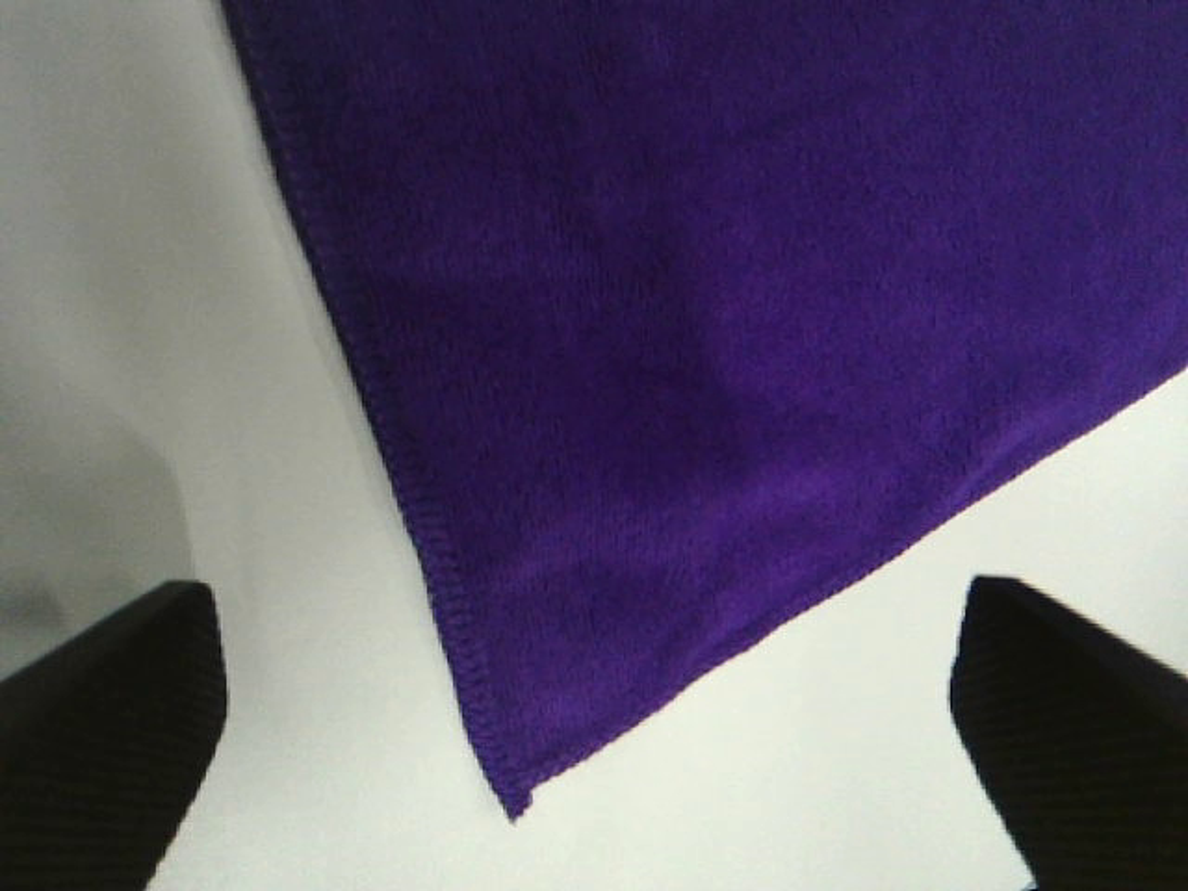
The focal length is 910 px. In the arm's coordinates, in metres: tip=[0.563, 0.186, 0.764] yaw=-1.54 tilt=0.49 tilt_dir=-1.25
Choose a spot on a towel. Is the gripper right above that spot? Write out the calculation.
Towel: at (711, 296)
Going straight down, the gripper lands at: (480, 543)
Offset right in the image ~ 0.048 m
Offset up in the image ~ 0.040 m
Image right, in the arm's axes = (cos(yaw), sin(yaw)) = (cos(-1.54), sin(-1.54)) = (0.031, -1.000)
Image up, in the arm's axes = (-sin(yaw), cos(yaw)) = (1.000, 0.031)
Move = offset right * image right + offset up * image up = 0.048 * (0.031, -1.000) + 0.040 * (1.000, 0.031) = (0.041, -0.047) m
Goal = tip + move = (0.563, 0.186) + (0.041, -0.047) = (0.604, 0.139) m
Length of the move = sqrt(0.041**2 + (-0.047)**2) = 0.062 m
Lined up (within 0.02 m)? 0.062 >= 0.02, so no
